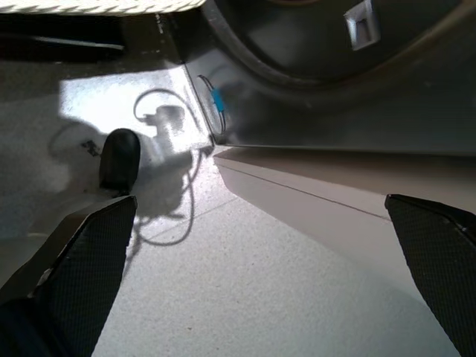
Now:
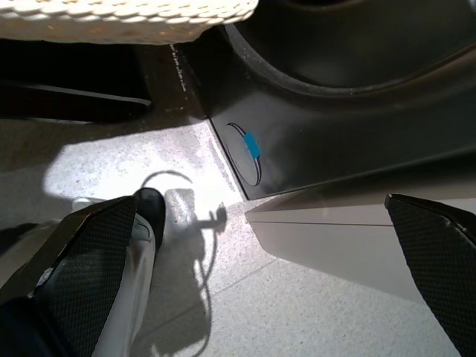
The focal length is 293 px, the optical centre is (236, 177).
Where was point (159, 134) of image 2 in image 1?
[135, 77]
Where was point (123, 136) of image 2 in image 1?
[100, 76]
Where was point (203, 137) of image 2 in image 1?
[178, 82]
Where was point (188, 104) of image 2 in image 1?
[165, 47]
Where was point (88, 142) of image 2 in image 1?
[65, 80]
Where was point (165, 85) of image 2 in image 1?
[141, 25]
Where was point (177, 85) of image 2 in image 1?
[153, 27]
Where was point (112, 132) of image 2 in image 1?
[89, 71]
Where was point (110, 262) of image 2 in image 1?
on the gripper
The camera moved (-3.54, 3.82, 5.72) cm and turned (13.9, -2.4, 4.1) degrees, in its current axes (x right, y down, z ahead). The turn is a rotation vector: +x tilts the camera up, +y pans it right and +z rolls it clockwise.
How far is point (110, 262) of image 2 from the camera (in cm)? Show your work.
In image 1: it moves with the camera, so can't triangulate
Depth by eye ≈ 8.6 cm
